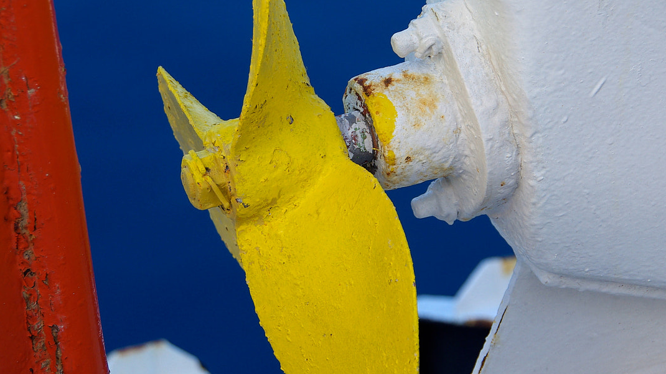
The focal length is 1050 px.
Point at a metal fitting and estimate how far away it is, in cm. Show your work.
Position in the image: (440, 117)
Opposite edges: (423, 9), (463, 218)
Span in pixels = sqrt((463 - 423)^2 + (218 - 9)^2) = 213 px
Physical span ≈ 14.0 cm
Distance = focal length * physical span / span in pixels = 1050 * 14.0 / 213 = 69.0 cm
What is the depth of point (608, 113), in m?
0.664
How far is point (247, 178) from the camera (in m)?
0.660
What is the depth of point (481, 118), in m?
0.665
